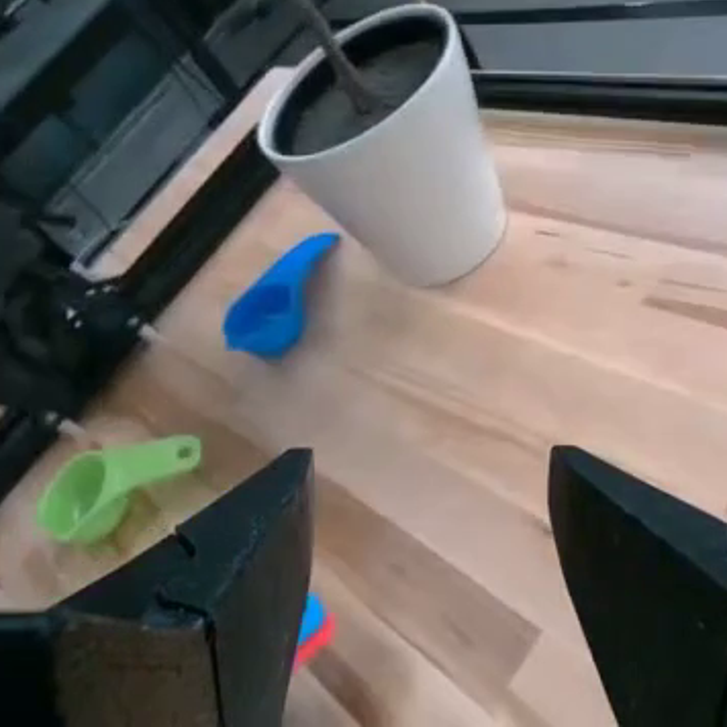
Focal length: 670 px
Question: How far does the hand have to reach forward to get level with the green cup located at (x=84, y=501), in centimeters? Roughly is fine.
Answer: About 32 cm along the axis.

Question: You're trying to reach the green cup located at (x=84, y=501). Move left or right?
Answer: Going by the photo, left.

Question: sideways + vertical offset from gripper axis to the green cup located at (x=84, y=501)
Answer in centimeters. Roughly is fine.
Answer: Move the gripper 22 cm left and 21 cm down.

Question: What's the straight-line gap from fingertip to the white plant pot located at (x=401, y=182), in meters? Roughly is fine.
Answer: It measures 0.29 m.

